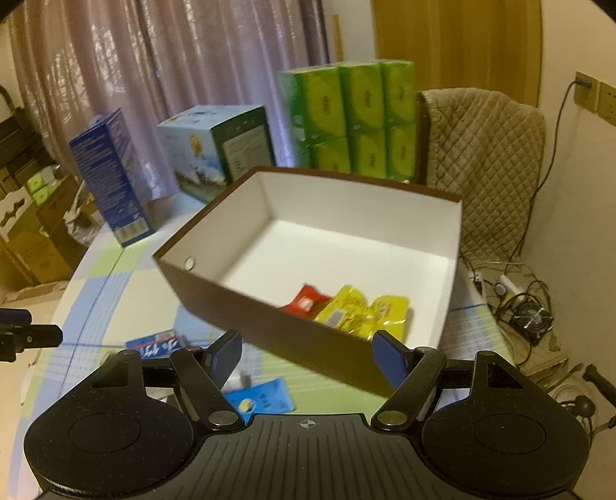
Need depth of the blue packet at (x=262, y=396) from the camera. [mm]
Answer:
305 millimetres
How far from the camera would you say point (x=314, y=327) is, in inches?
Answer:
9.4 inches
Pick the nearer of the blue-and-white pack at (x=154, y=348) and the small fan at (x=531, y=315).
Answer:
the blue-and-white pack
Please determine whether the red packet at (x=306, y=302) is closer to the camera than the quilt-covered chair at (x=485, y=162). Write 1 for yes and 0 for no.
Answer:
1
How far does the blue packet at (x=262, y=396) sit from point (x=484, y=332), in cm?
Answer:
29.0 centimetres
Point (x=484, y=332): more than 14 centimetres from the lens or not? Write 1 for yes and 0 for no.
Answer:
1
